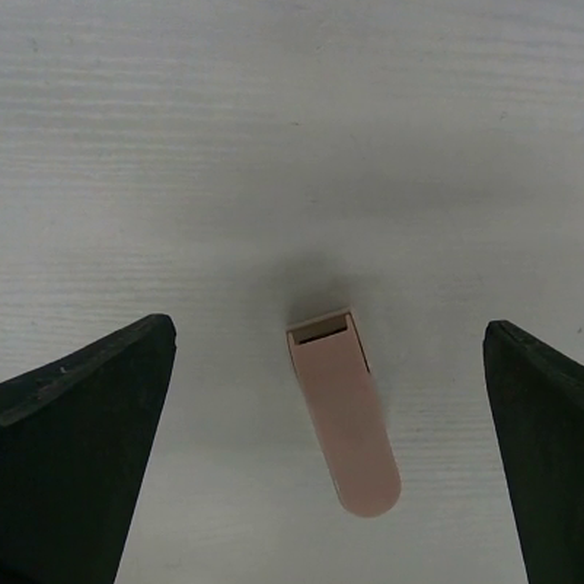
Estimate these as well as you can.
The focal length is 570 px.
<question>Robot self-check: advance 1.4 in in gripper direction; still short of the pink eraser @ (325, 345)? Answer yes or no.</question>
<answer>No</answer>
